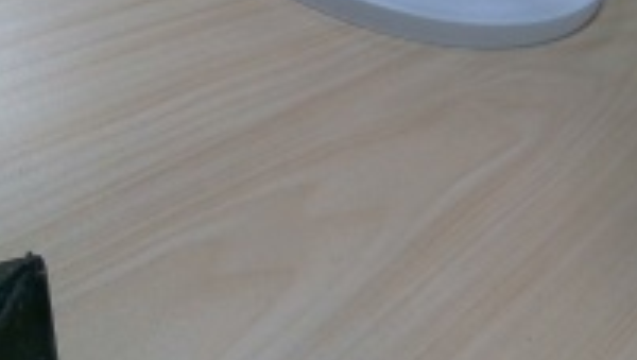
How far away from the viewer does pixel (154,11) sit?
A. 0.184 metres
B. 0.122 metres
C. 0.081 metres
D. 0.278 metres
D
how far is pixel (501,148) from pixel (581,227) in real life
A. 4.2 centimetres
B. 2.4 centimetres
A
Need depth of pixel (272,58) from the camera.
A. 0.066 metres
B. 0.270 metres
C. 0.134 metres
B
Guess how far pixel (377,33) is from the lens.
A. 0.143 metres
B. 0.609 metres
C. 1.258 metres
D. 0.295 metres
D
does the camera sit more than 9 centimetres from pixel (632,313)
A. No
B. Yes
B
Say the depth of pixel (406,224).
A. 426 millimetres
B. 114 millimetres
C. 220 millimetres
C
